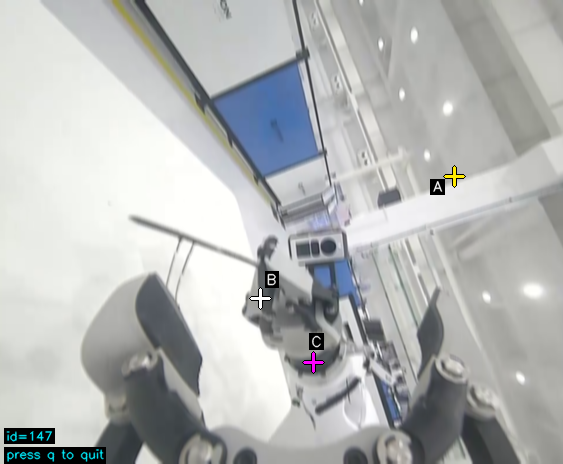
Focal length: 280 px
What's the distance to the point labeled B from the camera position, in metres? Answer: It's about 0.19 meters away.
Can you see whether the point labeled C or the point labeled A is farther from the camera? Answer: That's the point labeled A.
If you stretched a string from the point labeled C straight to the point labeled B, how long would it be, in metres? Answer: Close to 0.12 meters.
